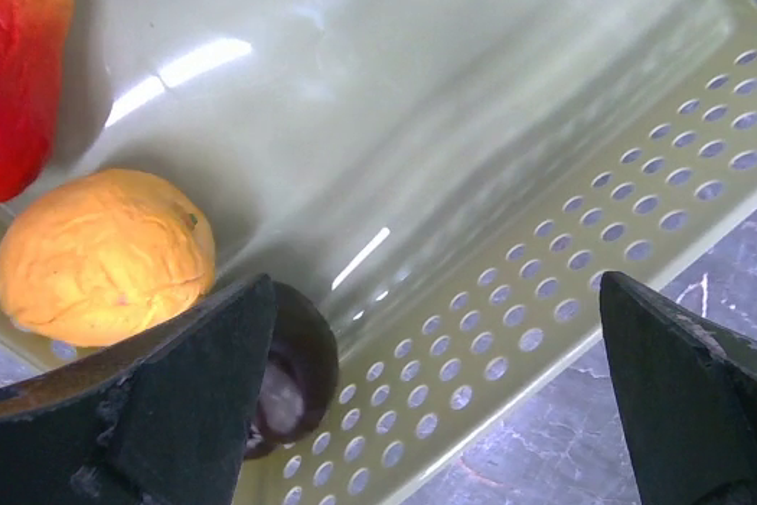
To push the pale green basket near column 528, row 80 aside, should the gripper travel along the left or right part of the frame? right
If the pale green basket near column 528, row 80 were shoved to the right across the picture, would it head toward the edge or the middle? the edge
